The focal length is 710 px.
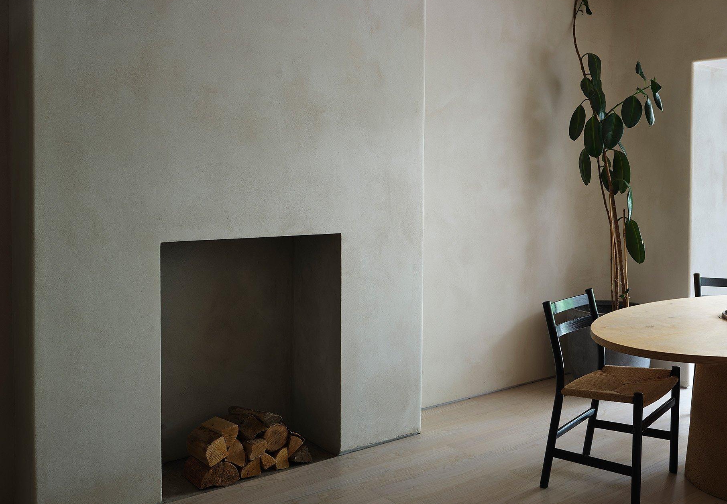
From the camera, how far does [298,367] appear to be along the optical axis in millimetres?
4015

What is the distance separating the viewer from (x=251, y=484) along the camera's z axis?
3332 mm

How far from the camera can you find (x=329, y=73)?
11.6ft

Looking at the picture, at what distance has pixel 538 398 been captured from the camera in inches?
185

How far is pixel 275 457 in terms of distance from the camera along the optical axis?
11.5 feet

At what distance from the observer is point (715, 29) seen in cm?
484

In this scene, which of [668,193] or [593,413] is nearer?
[593,413]

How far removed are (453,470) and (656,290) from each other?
259cm

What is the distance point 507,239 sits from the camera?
4.89 metres

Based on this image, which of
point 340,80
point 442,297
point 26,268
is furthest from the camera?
point 442,297

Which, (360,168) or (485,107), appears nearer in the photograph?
(360,168)

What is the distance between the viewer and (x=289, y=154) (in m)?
3.40

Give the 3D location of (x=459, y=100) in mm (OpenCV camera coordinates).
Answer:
(610, -961, 4550)

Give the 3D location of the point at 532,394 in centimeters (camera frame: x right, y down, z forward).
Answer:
(116, 97, 480)

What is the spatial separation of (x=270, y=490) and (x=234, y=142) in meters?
1.60

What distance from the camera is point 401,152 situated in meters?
3.84

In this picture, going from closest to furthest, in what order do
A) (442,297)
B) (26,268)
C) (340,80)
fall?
1. (26,268)
2. (340,80)
3. (442,297)

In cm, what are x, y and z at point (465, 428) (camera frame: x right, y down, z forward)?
(60, 103, 412)

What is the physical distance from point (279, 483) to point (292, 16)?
2197 mm

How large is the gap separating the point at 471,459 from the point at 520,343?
1573mm

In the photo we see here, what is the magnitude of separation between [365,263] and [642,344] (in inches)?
58.6

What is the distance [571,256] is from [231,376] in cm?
279

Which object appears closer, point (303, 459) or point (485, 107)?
point (303, 459)
